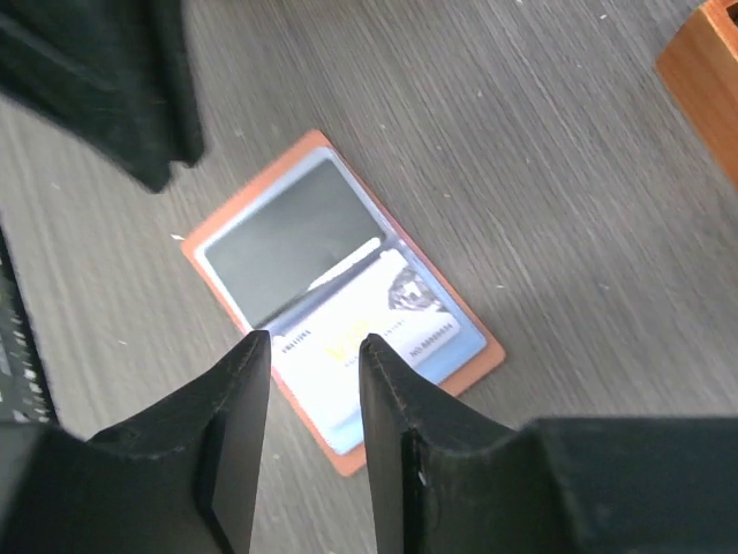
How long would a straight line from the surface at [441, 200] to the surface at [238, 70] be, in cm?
Just about 14.6 cm.
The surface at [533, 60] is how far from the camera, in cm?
Depth: 26.8 cm.
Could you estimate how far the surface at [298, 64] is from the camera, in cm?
28.9 cm or so.
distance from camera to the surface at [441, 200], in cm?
Estimated at 26.7 cm.
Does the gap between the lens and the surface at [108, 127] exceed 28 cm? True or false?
false
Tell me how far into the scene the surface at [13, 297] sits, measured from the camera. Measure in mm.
The camera is 302 mm from the surface at [13, 297].
